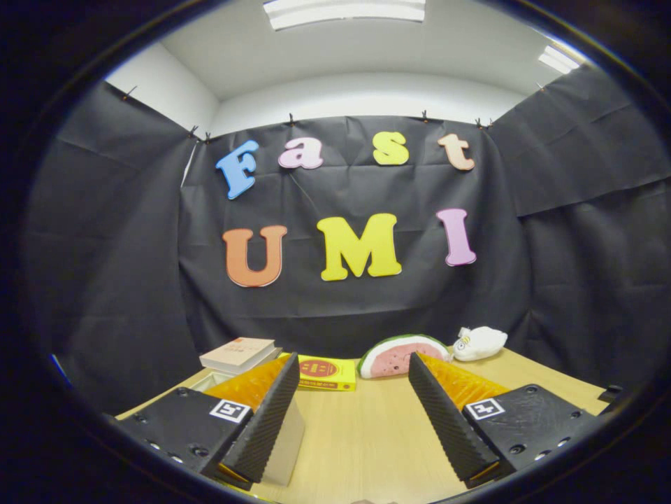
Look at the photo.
Operator: distance camera the point at (200,335)
Robot: Depth: 951 millimetres.
Operator: distance camera the point at (318,168)
Robot: Depth: 1097 millimetres.
Operator: distance camera the point at (447,339)
Robot: Depth: 899 millimetres.
Operator: distance camera the point at (453,219)
Robot: Depth: 990 millimetres.
Operator: distance camera the point at (196,320)
Robot: Depth: 968 millimetres.
